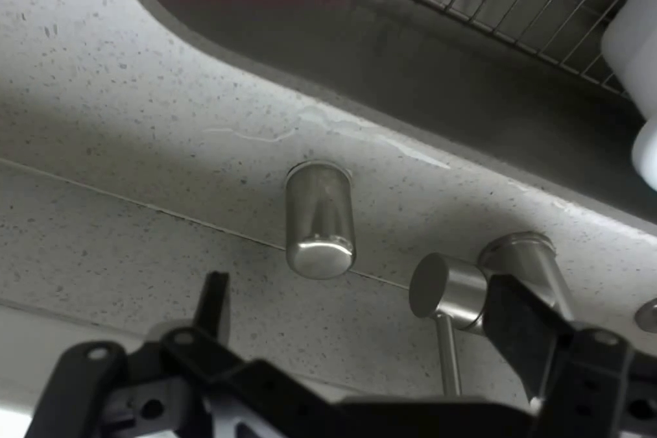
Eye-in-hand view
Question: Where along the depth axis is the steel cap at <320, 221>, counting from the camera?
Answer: Roughly 277 mm

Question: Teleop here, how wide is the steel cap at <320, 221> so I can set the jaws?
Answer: Roughly 40 mm

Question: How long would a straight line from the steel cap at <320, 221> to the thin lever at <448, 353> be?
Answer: Roughly 110 mm

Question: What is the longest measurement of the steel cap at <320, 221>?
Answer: Roughly 76 mm

